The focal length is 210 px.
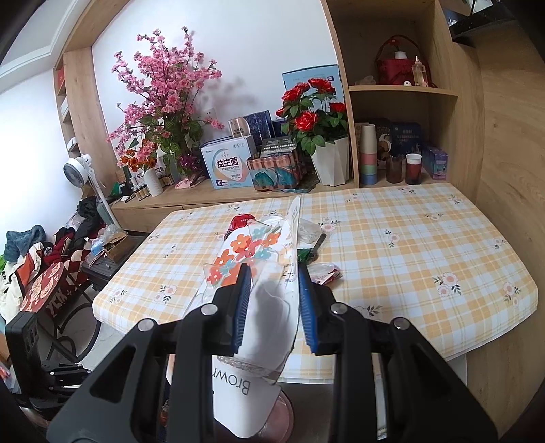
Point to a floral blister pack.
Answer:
(255,272)

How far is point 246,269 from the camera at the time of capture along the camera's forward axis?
11.6 cm

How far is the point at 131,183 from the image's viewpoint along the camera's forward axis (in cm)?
167.8

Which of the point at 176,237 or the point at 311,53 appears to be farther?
the point at 311,53

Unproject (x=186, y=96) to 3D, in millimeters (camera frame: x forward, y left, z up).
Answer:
(1043, 522, 735)

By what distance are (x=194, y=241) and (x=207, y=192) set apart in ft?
1.682

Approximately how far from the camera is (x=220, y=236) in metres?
0.623

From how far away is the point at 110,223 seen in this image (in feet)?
5.062

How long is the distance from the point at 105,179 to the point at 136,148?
797 mm

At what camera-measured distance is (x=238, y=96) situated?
104.7 centimetres

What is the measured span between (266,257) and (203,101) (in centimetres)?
130.2

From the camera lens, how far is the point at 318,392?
1.755ft

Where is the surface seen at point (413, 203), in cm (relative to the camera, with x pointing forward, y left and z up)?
(54.3, -43.2, 4.4)

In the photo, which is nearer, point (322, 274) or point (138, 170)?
point (322, 274)

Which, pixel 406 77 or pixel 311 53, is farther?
pixel 311 53

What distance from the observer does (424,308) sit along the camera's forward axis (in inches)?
10.71

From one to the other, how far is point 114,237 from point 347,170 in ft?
4.557

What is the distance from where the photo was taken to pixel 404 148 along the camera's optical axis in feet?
2.644
